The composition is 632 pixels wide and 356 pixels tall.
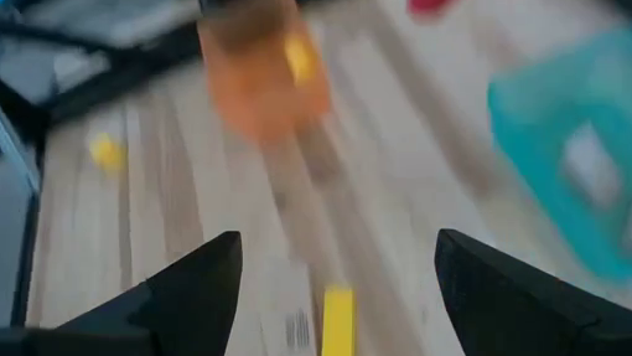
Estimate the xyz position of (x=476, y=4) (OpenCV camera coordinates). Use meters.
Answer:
(0.195, -0.211, 0.496)

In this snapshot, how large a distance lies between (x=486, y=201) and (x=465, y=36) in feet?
0.706

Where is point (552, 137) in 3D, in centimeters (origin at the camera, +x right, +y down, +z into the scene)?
(21.9, -3.8, 38.1)

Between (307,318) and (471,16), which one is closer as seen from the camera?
(307,318)

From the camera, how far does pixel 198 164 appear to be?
0.491 meters

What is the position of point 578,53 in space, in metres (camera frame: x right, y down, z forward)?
(0.227, -0.108, 0.355)

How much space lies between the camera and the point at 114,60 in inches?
21.69

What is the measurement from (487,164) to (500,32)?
0.580ft

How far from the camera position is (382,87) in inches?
18.54

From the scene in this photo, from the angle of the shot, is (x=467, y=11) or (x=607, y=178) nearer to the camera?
(x=607, y=178)

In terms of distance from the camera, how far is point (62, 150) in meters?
0.587

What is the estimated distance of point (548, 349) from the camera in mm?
65

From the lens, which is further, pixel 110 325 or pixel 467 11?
pixel 467 11

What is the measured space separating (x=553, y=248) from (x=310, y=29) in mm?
407

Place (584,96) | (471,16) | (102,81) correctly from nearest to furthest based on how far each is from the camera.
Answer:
(584,96), (471,16), (102,81)

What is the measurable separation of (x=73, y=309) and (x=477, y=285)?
47.8 cm

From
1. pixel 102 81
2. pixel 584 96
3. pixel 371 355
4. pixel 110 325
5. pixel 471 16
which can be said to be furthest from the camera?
pixel 102 81

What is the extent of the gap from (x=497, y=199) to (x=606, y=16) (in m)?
0.245

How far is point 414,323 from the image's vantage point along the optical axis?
0.332m

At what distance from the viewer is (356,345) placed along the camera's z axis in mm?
335

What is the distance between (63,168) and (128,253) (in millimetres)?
214

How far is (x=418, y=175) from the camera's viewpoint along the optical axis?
15.76 inches

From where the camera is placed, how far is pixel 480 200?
370 mm
